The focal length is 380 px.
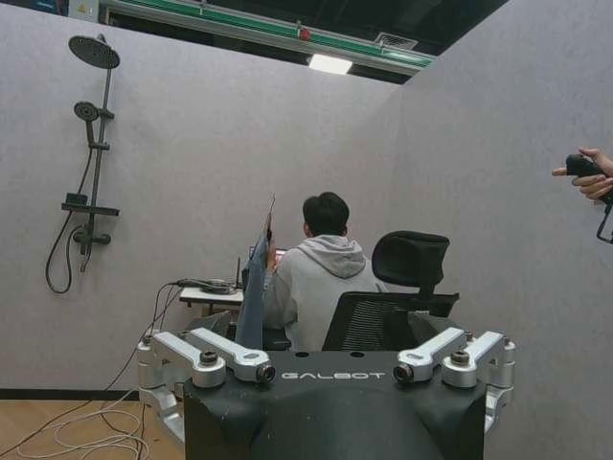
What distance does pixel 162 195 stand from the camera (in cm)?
230.4

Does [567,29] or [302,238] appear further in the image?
[302,238]

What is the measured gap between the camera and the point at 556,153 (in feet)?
4.329

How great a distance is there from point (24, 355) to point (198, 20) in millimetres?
3488

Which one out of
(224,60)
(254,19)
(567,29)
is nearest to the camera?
(567,29)

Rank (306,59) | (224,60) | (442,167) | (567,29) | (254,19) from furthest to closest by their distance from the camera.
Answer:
(306,59)
(254,19)
(224,60)
(442,167)
(567,29)

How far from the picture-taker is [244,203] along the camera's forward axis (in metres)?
2.410

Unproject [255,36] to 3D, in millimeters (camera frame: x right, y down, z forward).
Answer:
(-528, -2156, 4114)

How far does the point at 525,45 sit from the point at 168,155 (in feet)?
6.324

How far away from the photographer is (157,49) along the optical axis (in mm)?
2282

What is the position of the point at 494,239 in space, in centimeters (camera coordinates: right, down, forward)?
(80.6, 2.8, 157.6)

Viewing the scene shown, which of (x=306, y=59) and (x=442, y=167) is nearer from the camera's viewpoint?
(x=442, y=167)

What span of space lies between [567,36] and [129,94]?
2.197 m

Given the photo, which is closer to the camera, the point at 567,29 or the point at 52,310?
the point at 567,29

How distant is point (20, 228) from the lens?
7.026ft

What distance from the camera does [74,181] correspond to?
7.209ft

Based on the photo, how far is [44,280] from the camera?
2.171 metres

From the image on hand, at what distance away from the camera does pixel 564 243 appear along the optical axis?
125.4 cm

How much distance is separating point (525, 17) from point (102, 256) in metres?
2.456

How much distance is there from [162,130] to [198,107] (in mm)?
266

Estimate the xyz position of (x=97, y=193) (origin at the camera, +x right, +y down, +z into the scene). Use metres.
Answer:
(-1.230, -0.236, 2.228)

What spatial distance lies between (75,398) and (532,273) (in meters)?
2.494

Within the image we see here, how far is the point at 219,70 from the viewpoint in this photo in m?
2.361
